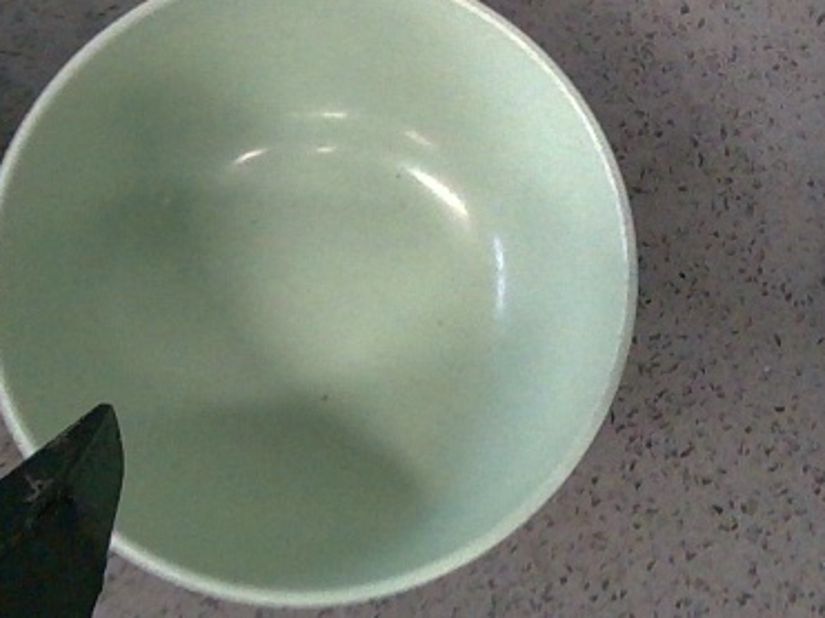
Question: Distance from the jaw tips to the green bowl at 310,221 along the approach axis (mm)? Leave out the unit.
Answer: 126

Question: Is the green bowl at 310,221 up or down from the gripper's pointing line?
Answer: down

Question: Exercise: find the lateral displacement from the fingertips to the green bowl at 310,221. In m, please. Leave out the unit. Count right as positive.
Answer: -0.031

